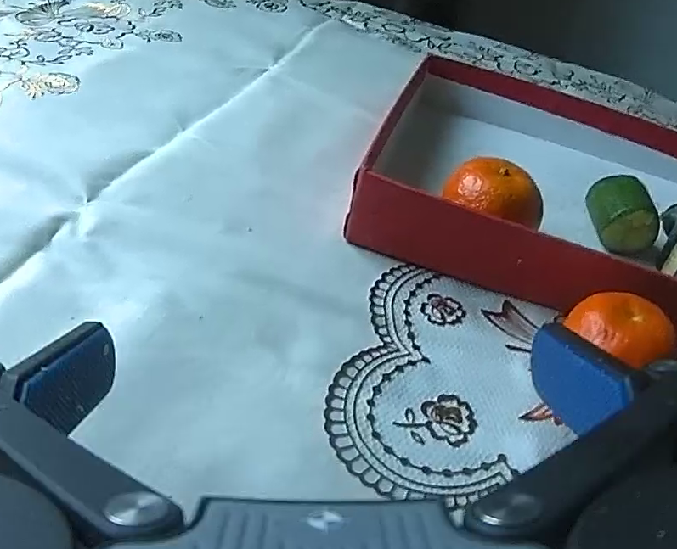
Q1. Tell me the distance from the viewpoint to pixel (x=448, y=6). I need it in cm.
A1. 123.5 cm from the camera.

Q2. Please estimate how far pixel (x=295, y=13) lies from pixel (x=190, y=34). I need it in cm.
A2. approx 10.7 cm

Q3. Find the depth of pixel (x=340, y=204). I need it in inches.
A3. 11.1 in, roughly.

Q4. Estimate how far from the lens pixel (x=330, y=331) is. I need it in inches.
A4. 8.7 in, roughly.

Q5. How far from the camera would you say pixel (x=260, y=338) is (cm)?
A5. I'd say 20.9 cm.

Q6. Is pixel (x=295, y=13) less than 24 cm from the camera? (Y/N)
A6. N

